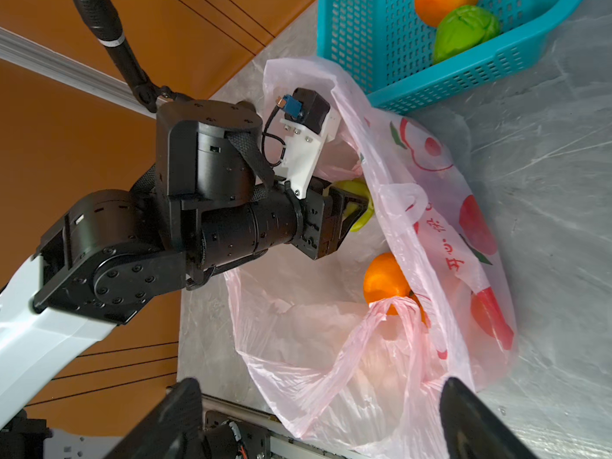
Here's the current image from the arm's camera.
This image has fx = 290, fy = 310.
* **distance camera to the spot at pixel 285,438:** 48 centimetres.
* **the spot at pixel 519,359 camera distance:** 28 centimetres.
* **the spot at pixel 459,363 z-depth:** 19 centimetres.
